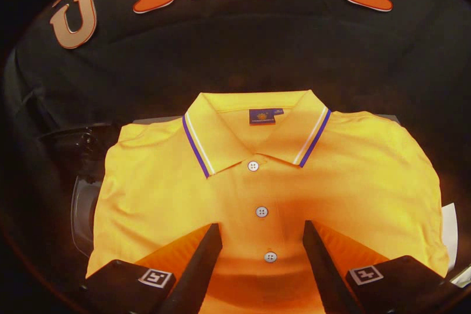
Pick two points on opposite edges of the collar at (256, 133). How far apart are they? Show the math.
Actual size ≈ 16.5 cm
Edges: (186, 135), (322, 132)
Apparent size = √((322 − 186)² + (135 − 132)²) = 136 px
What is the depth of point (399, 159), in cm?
19.0
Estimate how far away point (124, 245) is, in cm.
12.9
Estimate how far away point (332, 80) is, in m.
0.511
